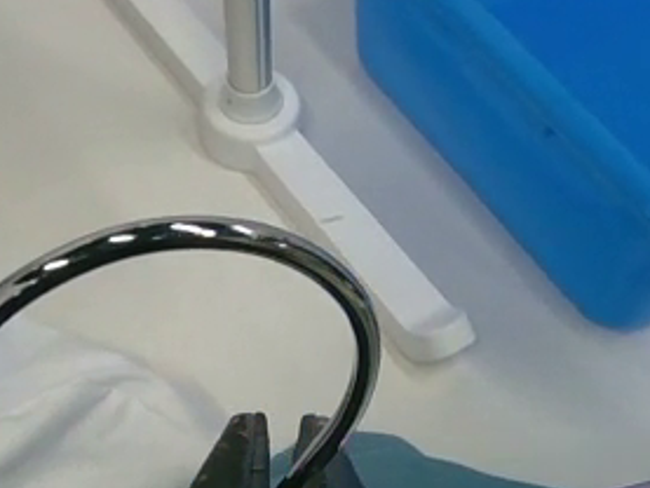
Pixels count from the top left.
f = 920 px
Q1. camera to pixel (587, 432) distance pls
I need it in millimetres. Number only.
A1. 447

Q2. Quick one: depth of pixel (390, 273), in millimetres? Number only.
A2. 471

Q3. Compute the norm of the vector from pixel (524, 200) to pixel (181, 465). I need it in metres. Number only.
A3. 0.219

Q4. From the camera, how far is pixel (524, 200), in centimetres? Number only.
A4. 47.5

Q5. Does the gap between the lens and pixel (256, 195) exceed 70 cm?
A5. Nope.

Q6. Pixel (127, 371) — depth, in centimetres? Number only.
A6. 40.0

